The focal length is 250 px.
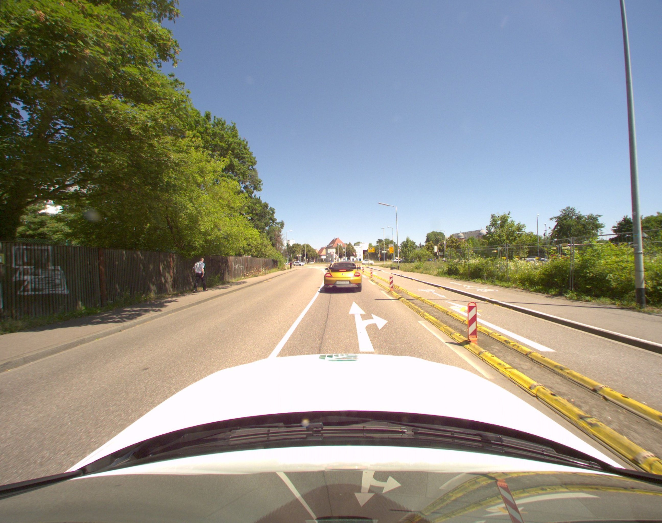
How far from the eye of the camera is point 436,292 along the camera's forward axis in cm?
1108

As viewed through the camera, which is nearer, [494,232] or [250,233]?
[250,233]

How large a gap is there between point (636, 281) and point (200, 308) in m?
12.6

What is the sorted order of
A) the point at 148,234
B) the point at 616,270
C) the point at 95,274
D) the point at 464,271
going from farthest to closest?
1. the point at 464,271
2. the point at 148,234
3. the point at 95,274
4. the point at 616,270

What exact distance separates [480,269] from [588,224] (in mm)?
48262

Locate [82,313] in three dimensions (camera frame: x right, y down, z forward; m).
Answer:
(-7.30, 1.53, 7.15)

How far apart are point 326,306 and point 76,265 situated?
7744mm

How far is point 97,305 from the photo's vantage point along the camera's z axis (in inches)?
318

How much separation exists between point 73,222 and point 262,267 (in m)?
20.8

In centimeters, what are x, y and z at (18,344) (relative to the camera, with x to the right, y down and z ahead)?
(-599, 158, 467)

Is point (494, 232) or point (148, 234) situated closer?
point (148, 234)

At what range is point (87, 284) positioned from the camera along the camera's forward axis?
784 centimetres

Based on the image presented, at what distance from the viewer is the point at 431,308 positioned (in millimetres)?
7718

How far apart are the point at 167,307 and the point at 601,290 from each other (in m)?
14.1

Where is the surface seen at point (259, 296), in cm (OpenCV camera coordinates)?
(-354, 166, 1148)

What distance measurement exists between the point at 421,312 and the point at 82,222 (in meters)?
15.0

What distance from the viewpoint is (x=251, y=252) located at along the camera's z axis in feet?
146

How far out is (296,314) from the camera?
7.11 metres

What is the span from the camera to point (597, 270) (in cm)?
782

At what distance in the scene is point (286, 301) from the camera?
962cm

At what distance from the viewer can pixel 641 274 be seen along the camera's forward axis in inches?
262

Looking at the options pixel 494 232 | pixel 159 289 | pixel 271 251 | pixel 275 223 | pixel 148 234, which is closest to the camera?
pixel 159 289

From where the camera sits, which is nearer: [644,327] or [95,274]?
[644,327]
